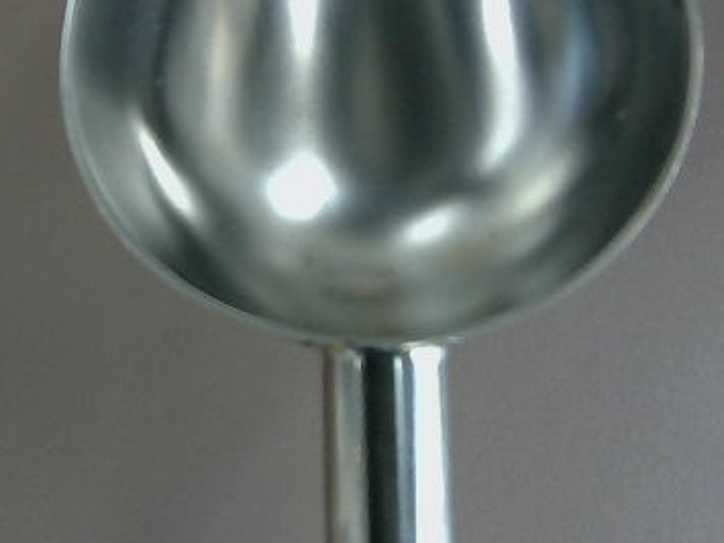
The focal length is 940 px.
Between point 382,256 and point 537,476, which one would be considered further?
point 537,476

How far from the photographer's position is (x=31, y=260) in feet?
0.96

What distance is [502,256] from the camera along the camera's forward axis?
0.19 m

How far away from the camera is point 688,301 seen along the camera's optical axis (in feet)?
1.02

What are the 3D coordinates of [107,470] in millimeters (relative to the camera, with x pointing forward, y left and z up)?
(297, 80, -62)

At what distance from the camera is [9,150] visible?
0.947 feet

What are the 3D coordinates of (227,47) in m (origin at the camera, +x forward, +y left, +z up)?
(0.184, 0.027, 0.045)

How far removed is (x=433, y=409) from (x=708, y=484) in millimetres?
212

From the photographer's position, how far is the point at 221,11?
185mm

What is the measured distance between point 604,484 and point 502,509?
1.32 inches

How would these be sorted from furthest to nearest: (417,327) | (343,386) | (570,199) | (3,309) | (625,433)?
(625,433), (3,309), (570,199), (417,327), (343,386)

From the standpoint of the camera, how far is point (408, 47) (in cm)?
18.9

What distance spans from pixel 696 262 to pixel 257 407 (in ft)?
0.48

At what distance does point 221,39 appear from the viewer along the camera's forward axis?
0.605 feet

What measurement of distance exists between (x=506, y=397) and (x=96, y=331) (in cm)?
13.1

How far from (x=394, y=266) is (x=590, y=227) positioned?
0.05 meters

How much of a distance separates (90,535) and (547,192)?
0.618 ft

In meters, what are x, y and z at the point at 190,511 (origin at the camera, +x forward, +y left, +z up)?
(0.300, 0.054, -0.075)

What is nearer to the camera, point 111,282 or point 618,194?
point 618,194

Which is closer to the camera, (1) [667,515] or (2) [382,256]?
(2) [382,256]

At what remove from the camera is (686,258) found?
31.1 centimetres

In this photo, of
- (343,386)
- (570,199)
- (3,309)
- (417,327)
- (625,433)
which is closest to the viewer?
(343,386)

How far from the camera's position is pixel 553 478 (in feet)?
1.02
